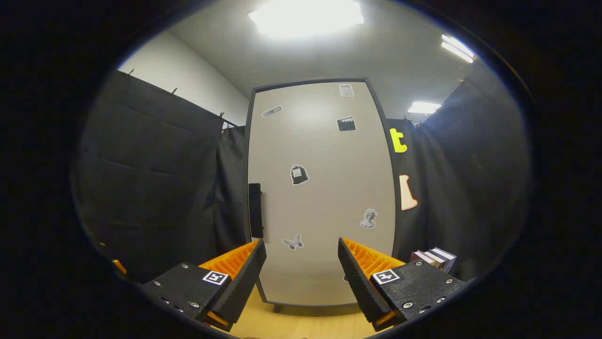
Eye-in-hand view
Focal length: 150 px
- How far away does the spot at pixel (251, 71) sit from the point where this was shot?
- 164.0 cm
- Camera-to-spot at pixel (334, 192) range?
- 33.3 cm
- Range to the spot at pixel (412, 143)?
- 95.7 cm
- depth check: the spot at pixel (383, 89) beyond the spot at pixel (360, 272)?
- yes
